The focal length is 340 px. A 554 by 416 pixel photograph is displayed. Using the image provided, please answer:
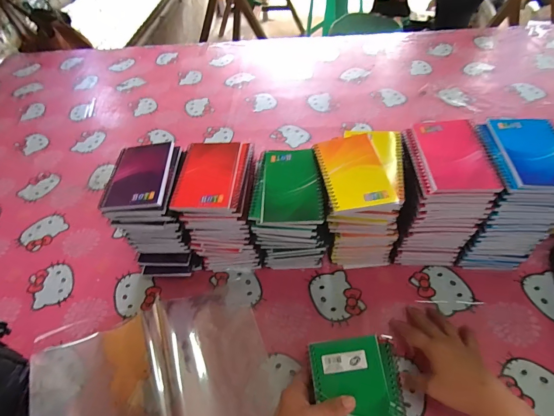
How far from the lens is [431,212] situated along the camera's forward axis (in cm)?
44.1

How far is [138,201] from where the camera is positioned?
17.95 inches

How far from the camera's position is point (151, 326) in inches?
20.08

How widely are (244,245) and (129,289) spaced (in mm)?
216

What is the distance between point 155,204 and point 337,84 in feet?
2.062

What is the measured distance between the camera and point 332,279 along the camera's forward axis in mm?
541

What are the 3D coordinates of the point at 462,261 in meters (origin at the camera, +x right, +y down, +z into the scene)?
(0.290, 0.084, 0.526)

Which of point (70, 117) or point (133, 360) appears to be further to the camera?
point (70, 117)

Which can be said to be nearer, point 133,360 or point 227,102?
point 133,360

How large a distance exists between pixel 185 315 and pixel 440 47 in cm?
98.4

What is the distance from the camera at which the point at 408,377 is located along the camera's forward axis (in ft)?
1.427

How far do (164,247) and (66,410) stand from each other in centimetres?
24.4

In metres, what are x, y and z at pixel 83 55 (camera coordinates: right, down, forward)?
(-0.636, -0.501, 1.107)

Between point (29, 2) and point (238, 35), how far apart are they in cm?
123.6

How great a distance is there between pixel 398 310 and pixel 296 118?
0.511 m

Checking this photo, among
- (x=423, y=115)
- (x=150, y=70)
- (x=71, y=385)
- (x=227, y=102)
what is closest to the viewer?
(x=71, y=385)

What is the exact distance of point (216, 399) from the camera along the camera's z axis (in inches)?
17.46

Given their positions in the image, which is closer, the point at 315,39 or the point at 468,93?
the point at 468,93

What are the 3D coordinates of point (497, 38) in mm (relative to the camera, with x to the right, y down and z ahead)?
(651, -501, 995)

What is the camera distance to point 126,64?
1.067m

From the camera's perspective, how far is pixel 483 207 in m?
0.429

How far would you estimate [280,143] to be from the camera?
0.767 m

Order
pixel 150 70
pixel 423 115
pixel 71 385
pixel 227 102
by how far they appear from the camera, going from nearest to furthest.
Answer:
pixel 71 385 → pixel 423 115 → pixel 227 102 → pixel 150 70
